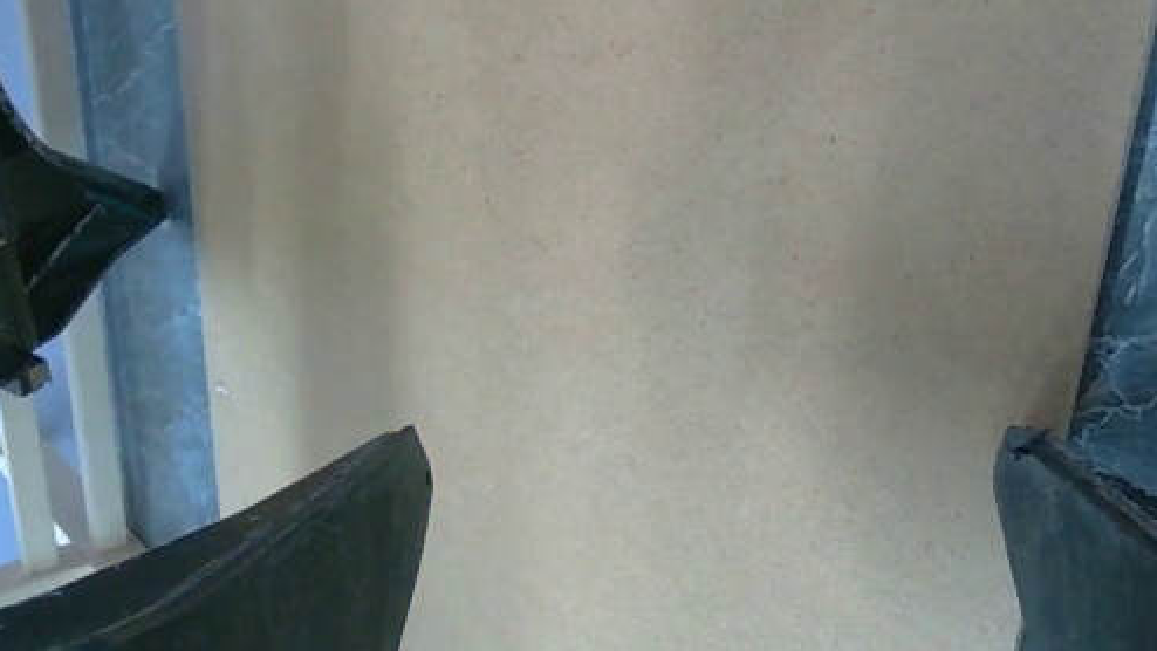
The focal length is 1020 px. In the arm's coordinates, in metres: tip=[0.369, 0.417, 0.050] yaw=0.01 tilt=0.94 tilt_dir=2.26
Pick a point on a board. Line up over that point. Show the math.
Board: at (666, 48)
Spot straight below the gripper: (854, 400)
Offset right in the picture ≈ -0.042 m
Offset up in the picture ≈ 0.061 m
Picture right, in the arm's axes = (cos(yaw), sin(yaw)) = (cos(0.01), sin(0.01)) = (1.000, 0.010)
Picture up, in the arm's axes = (-sin(yaw), cos(yaw)) = (-0.010, 1.000)
Move = offset right · picture right + offset up · picture up = -0.042 · (1.000, 0.010) + 0.061 · (-0.010, 1.000) = (-0.043, 0.061) m
Target = tip + move = (0.369, 0.417) + (-0.043, 0.061) = (0.326, 0.478) m
Length of the move = √((-0.043)² + 0.061²) = 0.075 m
Lined up before moving (within 0.02 m)? 0.075 ≥ 0.02, so no
